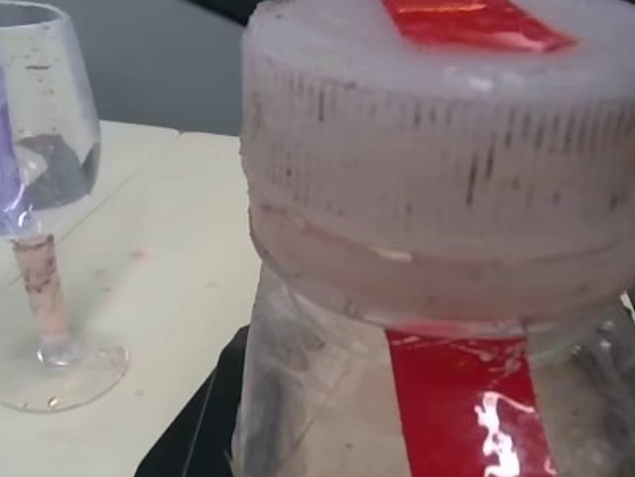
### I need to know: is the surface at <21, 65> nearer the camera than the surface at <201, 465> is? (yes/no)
No.

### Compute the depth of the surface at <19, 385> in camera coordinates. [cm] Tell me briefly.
The surface at <19, 385> sits about 32.6 centimetres away.

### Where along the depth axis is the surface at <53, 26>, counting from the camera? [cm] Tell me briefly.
I'd say 25.0 centimetres.

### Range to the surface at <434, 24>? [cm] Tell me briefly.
I'd estimate 6.2 centimetres.

